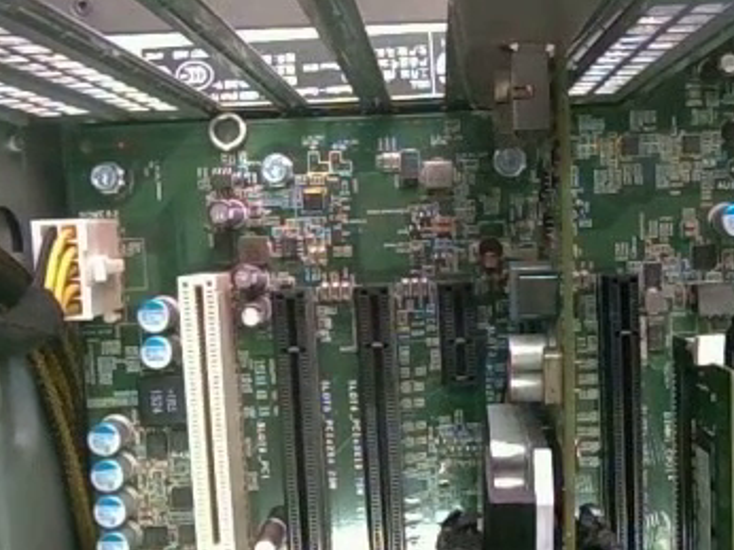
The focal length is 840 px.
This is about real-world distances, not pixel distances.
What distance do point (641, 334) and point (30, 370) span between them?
0.152 metres

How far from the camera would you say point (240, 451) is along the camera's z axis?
216 millimetres

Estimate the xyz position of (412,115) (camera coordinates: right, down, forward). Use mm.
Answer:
(12, -40, 212)

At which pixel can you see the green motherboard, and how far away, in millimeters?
(378, 202), 214 millimeters

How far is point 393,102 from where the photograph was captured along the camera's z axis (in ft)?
0.675

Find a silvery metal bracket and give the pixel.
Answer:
(520, 75)

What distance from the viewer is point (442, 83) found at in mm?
188

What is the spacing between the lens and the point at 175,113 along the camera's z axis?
20.8 centimetres

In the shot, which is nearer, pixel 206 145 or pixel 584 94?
pixel 584 94

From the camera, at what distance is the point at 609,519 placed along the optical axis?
209 mm

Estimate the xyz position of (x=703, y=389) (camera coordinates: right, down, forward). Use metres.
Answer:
(0.081, 0.028, 0.193)

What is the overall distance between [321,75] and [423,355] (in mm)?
76

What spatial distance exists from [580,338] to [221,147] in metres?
0.102

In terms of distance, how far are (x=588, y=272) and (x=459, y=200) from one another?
3.8 cm

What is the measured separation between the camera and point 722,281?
20.6 centimetres

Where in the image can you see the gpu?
[525,487]

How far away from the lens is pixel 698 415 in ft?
0.646

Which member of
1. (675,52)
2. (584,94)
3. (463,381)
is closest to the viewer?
(675,52)

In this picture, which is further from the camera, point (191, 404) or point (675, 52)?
point (191, 404)

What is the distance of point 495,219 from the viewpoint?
0.211 meters
